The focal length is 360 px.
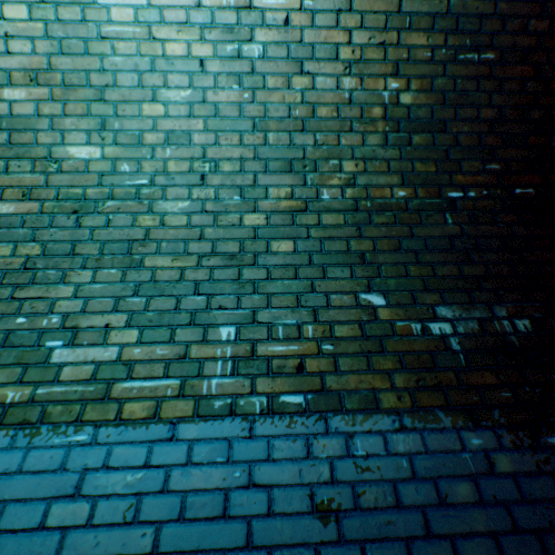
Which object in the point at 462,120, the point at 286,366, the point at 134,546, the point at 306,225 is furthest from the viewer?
the point at 462,120

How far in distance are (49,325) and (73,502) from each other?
0.86 meters

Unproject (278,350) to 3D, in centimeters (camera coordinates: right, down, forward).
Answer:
(1, 36, 168)

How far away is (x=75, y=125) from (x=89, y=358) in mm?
1518

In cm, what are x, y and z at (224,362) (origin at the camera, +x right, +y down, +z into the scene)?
(-24, 40, 165)

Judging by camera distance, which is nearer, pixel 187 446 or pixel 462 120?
pixel 187 446

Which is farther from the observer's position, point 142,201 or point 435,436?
point 142,201

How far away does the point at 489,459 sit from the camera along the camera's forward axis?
1.32 m

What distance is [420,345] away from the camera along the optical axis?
5.55ft

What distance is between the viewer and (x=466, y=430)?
140 cm

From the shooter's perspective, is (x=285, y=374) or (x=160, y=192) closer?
(x=285, y=374)

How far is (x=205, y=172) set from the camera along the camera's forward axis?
227cm

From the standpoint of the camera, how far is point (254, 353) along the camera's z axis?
1.68 metres

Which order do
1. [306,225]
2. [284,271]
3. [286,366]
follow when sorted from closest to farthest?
[286,366] < [284,271] < [306,225]

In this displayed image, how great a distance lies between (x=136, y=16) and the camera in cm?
233

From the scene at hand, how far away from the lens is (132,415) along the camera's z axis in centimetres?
149

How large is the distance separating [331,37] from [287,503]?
8.56 feet

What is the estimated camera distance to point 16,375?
1.63 m

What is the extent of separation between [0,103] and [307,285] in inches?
86.3

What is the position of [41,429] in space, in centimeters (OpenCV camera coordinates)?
(-94, 62, 146)

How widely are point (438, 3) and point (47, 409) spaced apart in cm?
314

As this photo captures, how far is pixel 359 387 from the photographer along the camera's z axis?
1548 mm

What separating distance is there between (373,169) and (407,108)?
1.61ft
